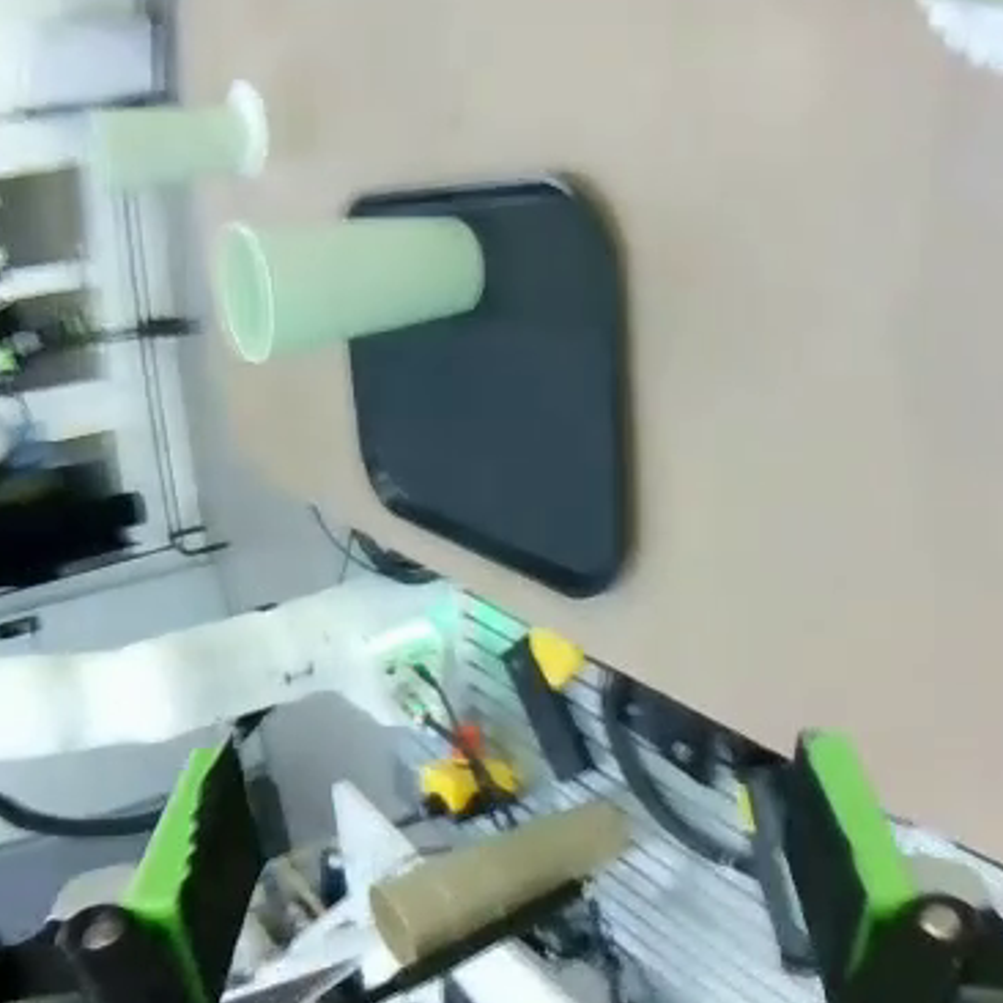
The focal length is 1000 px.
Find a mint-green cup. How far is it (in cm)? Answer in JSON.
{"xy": [311, 286], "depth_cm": 57.4}
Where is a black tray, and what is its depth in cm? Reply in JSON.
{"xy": [491, 409], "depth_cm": 68.0}
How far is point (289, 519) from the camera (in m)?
3.610
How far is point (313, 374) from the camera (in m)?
0.931
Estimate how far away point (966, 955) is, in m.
0.091
